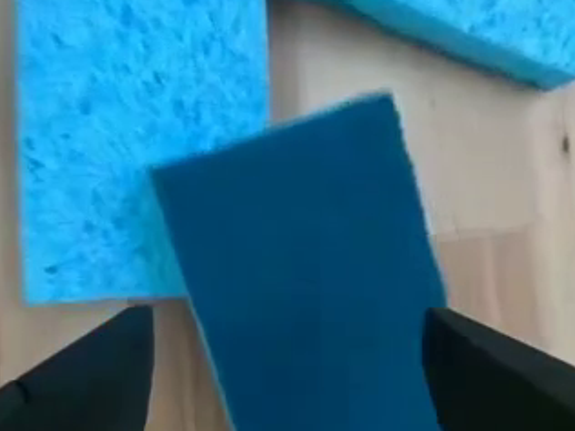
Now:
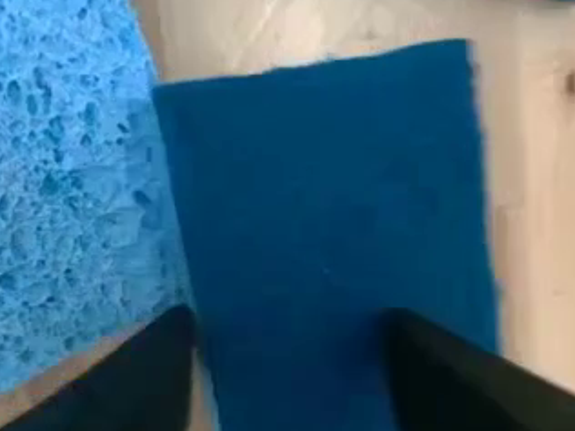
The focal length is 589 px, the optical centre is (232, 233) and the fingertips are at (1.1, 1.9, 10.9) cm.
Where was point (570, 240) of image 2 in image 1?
[574, 256]
